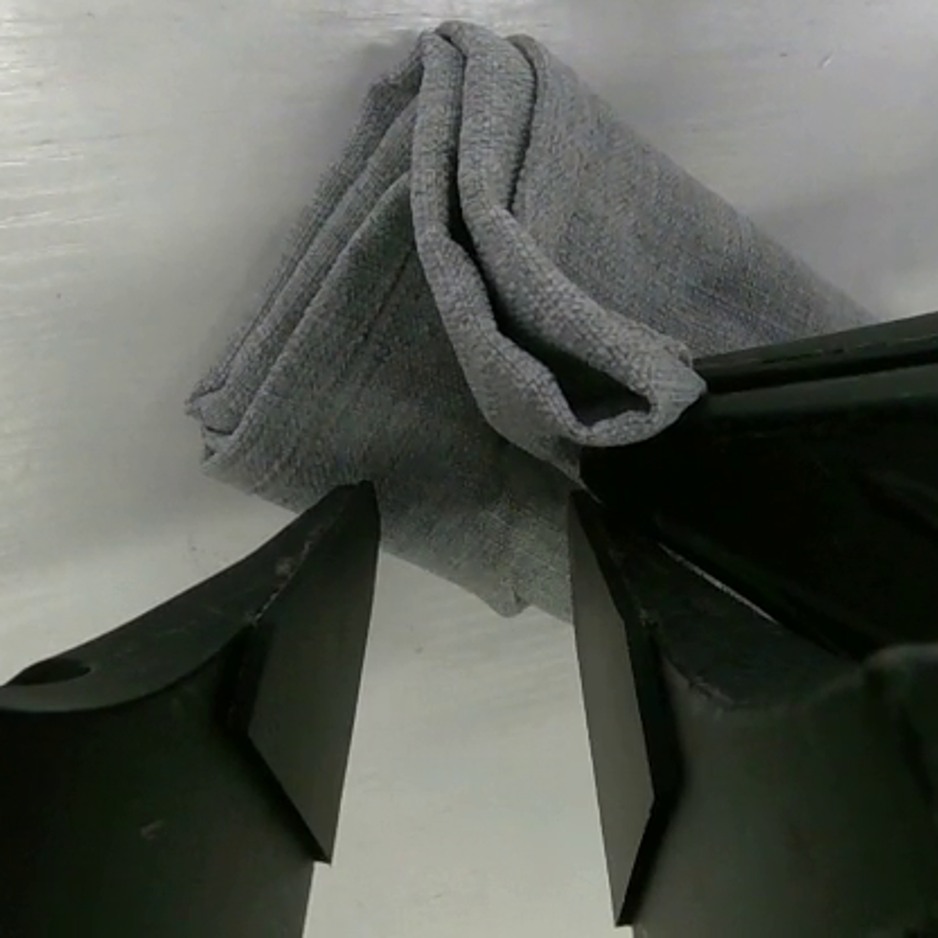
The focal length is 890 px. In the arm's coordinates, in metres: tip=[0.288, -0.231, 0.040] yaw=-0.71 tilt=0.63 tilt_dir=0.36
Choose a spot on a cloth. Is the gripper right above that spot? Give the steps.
Cloth: at (501, 289)
Where the gripper would land: (456, 486)
Offset right in the image ≈ -0.001 m
Offset up in the image ≈ 0.041 m
Image right, in the arm's axes = (cos(yaw), sin(yaw)) = (cos(-0.71), sin(-0.71)) = (0.758, -0.652)
Image up, in the arm's axes = (-sin(yaw), cos(yaw)) = (0.652, 0.758)
Move = offset right · image right + offset up · image up = -0.001 · (0.758, -0.652) + 0.041 · (0.652, 0.758) = (0.026, 0.032) m
New position = tip + move = (0.288, -0.231) + (0.026, 0.032) = (0.314, -0.199) m
Distance to move = √(0.026² + 0.032²) = 0.041 m
Lined up (within 0.02 m)? 0.041 ≥ 0.02, so no
